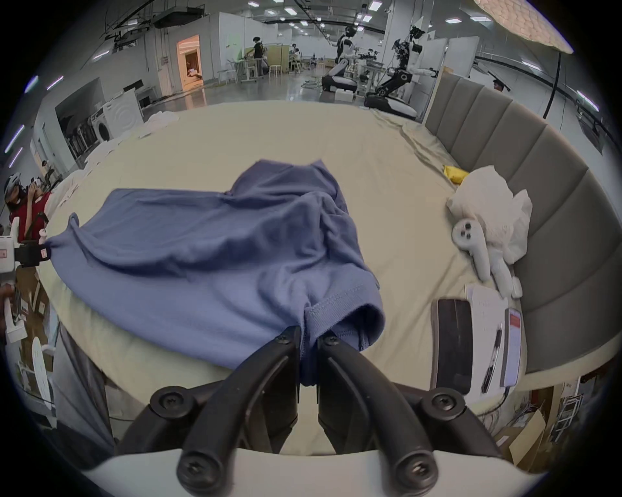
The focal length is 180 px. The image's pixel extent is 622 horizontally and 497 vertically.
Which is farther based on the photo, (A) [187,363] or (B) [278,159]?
(B) [278,159]

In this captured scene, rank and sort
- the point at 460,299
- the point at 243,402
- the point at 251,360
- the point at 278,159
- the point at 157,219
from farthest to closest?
the point at 278,159 → the point at 157,219 → the point at 460,299 → the point at 251,360 → the point at 243,402

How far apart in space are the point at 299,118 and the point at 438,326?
0.712 meters

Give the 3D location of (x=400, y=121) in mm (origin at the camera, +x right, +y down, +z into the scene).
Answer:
(412, -588, 654)

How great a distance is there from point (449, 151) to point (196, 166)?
2.883 feet

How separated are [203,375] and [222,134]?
2.015ft

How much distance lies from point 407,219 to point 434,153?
409mm

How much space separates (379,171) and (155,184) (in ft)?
1.789

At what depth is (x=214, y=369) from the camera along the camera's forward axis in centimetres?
16.1

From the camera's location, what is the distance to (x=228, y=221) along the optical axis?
25.5cm

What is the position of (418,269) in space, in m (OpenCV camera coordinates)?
(0.171, 0.033, 0.261)

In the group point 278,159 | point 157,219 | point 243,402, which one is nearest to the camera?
point 243,402

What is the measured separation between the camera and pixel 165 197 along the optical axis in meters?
0.267

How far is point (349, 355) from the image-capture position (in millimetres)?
74

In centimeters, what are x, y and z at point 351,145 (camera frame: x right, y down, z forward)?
(11.2, -28.5, 45.0)

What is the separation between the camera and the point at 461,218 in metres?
0.311

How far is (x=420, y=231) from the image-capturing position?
30.4 cm

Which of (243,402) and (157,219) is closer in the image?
(243,402)

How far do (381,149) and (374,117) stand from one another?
0.358 m

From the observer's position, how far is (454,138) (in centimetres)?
48.4

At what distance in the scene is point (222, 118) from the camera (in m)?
0.557

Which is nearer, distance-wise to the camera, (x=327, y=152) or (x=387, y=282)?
(x=387, y=282)

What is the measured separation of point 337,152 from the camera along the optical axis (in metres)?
0.421
